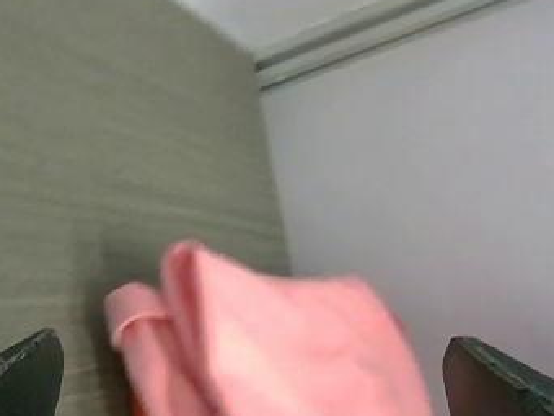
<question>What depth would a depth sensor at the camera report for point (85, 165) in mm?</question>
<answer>299 millimeters</answer>
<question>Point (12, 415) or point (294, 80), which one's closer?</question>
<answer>point (12, 415)</answer>
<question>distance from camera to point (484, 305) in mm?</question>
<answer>470 millimeters</answer>
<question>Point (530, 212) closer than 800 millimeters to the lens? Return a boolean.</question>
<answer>true</answer>
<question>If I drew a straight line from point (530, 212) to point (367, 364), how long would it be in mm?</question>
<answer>179 millimeters</answer>
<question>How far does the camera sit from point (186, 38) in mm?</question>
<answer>429 millimeters</answer>
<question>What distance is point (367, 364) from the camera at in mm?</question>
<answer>381 millimeters</answer>
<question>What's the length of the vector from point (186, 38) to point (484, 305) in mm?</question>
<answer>283 millimeters</answer>
